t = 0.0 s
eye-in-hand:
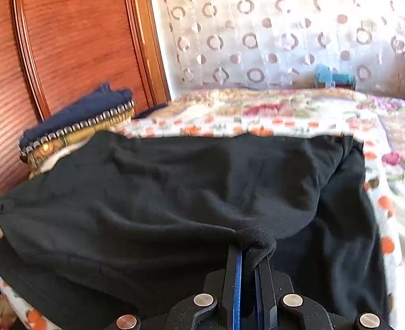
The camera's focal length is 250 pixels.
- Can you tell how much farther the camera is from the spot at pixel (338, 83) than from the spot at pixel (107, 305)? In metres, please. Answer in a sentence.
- The depth offset of the spot at pixel (338, 83) relative to the spot at pixel (107, 305) is 1.47 m.
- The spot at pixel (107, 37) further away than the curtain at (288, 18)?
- No.
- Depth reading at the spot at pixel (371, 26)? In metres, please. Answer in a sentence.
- Looking through the camera, the spot at pixel (371, 26) is about 1.40 m away.
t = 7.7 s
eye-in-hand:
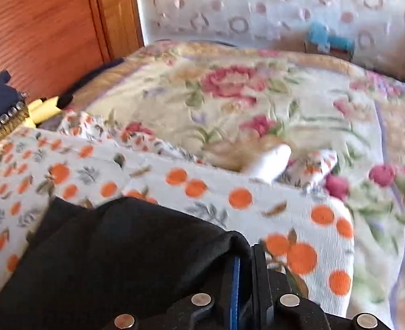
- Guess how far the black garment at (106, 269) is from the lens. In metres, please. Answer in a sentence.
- From the viewpoint of this photo, the black garment at (106, 269) is 0.15 m away.
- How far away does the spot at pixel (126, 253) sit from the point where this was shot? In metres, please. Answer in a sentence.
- The depth of the spot at pixel (126, 253) is 0.15 m.
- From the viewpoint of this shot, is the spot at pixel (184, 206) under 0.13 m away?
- No.
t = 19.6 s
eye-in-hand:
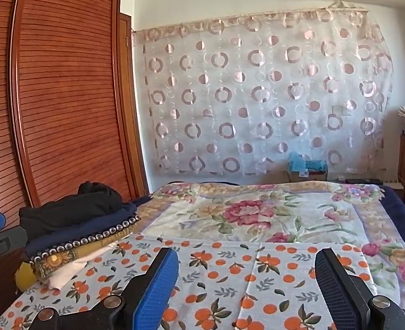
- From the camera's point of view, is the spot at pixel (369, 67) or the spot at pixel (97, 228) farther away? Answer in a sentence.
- Between the spot at pixel (369, 67) and the spot at pixel (97, 228), the one that lies farther from the camera is the spot at pixel (369, 67).
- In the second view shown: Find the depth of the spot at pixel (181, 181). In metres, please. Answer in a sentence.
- Seen from the camera, the spot at pixel (181, 181) lies at a depth of 0.25 m.
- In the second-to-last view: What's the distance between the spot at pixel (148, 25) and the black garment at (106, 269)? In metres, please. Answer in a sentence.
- The segment joining the spot at pixel (148, 25) and the black garment at (106, 269) has a length of 2.35 m.
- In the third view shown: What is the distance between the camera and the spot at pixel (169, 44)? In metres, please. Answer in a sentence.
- The range from the camera to the spot at pixel (169, 44) is 2.19 m.
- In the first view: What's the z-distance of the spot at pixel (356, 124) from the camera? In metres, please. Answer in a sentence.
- The z-distance from the camera to the spot at pixel (356, 124) is 0.93 m.
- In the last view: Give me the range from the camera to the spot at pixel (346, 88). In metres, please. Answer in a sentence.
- The depth at the spot at pixel (346, 88) is 1.79 m.
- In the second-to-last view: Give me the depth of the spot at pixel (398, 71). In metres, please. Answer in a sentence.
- The distance between the lens and the spot at pixel (398, 71) is 1.27 m.
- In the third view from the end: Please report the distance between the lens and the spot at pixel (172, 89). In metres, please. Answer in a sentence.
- The range from the camera to the spot at pixel (172, 89) is 2.57 m.
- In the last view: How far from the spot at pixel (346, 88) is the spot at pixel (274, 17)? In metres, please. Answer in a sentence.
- The spot at pixel (274, 17) and the spot at pixel (346, 88) are 0.86 m apart.
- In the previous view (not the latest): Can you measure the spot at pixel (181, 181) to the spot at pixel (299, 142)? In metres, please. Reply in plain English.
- Straight-line distance, the spot at pixel (181, 181) to the spot at pixel (299, 142): 0.49 m.
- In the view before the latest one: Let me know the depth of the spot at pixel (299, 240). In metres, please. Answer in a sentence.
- The range from the camera to the spot at pixel (299, 240) is 0.19 m.
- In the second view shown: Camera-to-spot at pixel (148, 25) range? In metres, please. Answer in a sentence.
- The spot at pixel (148, 25) is at a depth of 2.03 m.
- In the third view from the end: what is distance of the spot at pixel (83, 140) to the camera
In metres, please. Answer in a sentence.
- The depth of the spot at pixel (83, 140) is 0.53 m.
